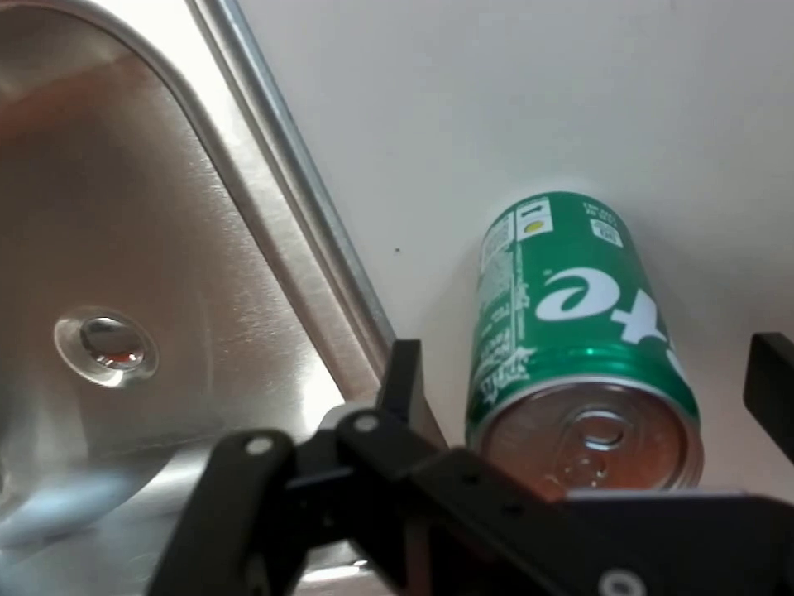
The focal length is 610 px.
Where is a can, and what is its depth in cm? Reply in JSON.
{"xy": [581, 412], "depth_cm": 13.9}
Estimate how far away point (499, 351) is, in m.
0.151
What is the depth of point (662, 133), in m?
0.203
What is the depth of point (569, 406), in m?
0.138
